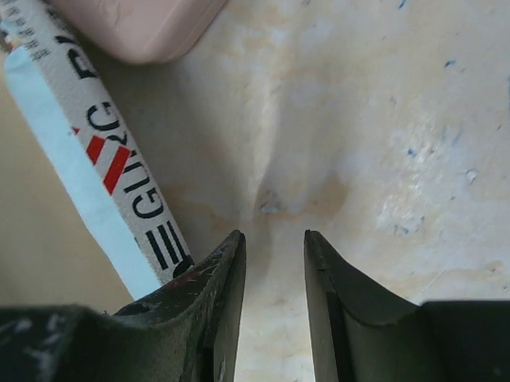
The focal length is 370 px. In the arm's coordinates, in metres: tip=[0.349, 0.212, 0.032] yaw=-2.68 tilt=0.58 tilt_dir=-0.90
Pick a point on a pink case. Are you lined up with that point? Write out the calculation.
Pink case: at (144, 8)
Going straight down, the gripper lands at: (282, 219)
Error right in the picture: about -0.039 m
Error up in the picture: about 0.082 m
Picture right, in the arm's axes = (cos(yaw), sin(yaw)) = (cos(-2.68), sin(-2.68)) = (-0.895, -0.445)
Picture up, in the arm's axes = (-sin(yaw), cos(yaw)) = (0.445, -0.895)
Move = error right * picture right + error up * picture up = -0.039 * (-0.895, -0.445) + 0.082 * (0.445, -0.895) = (0.071, -0.056) m
Target = tip + move = (0.349, 0.212) + (0.071, -0.056) = (0.420, 0.156) m
Length of the move = sqrt(0.071^2 + (-0.056)^2) = 0.090 m
Lined up (within 0.02 m)? 0.090 >= 0.02, so no
